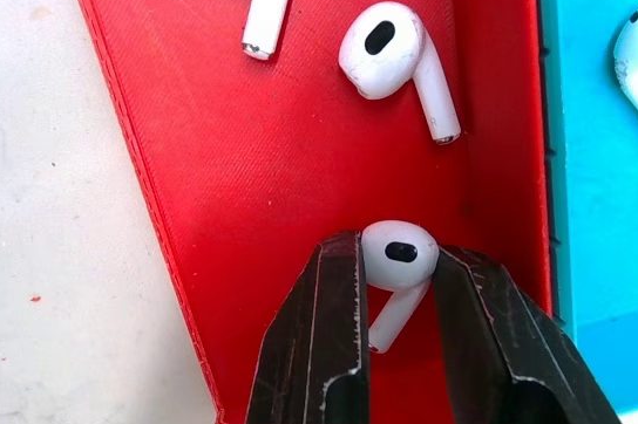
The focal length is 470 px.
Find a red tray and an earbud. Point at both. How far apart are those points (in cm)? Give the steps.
Red tray: pixel (262, 158), depth ≈ 9.7 cm
Earbud: pixel (387, 49), depth ≈ 8.7 cm
Difference across the image ≈ 3.2 cm
Depth difference = 9.7 − 8.7 = 1.0 cm
Total distance = √(difference across the image² + depth difference²) = √(3.2² + 1.0²) = 3.4 cm
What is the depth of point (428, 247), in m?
0.092
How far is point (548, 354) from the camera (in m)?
0.065
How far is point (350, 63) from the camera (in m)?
0.090
